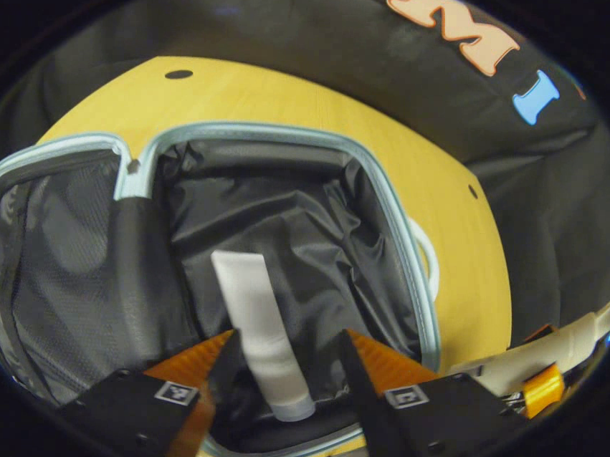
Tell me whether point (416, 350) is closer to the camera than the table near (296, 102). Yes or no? Yes
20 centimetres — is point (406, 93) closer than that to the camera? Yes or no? No
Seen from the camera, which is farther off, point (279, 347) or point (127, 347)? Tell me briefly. Point (279, 347) is farther.
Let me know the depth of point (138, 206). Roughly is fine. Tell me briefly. Depth: 12 centimetres.
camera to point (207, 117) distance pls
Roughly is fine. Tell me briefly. I'd say 26 centimetres.
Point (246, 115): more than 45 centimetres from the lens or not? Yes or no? No
